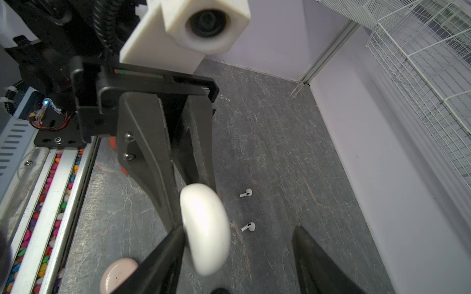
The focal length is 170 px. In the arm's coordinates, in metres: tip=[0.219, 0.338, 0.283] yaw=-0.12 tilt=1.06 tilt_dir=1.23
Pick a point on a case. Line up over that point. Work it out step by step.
Case: at (204, 229)
Spot straight below the gripper: (236, 235)
Error right in the image ≈ -0.019 m
Error up in the image ≈ 0.002 m
Image right, in the arm's axes = (cos(yaw), sin(yaw)) = (cos(-0.12), sin(-0.12)) = (0.993, -0.120)
Image up, in the arm's axes = (-sin(yaw), cos(yaw)) = (0.120, 0.993)
Move = error right · image right + error up · image up = -0.019 · (0.993, -0.120) + 0.002 · (0.120, 0.993) = (-0.019, 0.004) m
Target = tip + move = (0.219, 0.338) + (-0.019, 0.004) = (0.200, 0.342) m
Length of the move = √((-0.019)² + 0.004²) = 0.019 m
Already lined up (within 0.02 m)? 0.019 < 0.02, so yes
